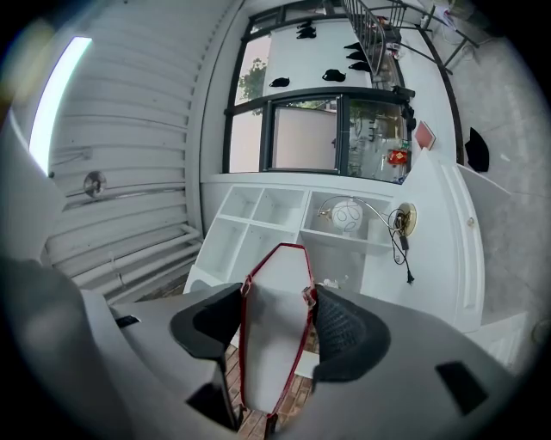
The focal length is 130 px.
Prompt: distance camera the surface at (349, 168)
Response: 44.2 in

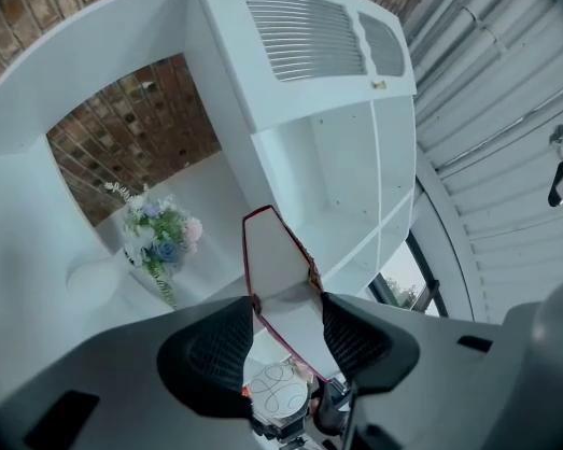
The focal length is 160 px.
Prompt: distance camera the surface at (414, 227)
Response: 56.1 in

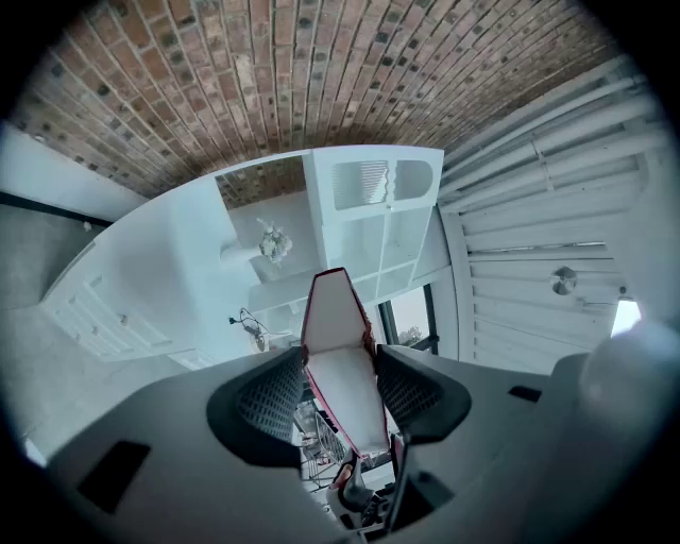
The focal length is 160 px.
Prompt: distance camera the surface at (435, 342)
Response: 80.7 in

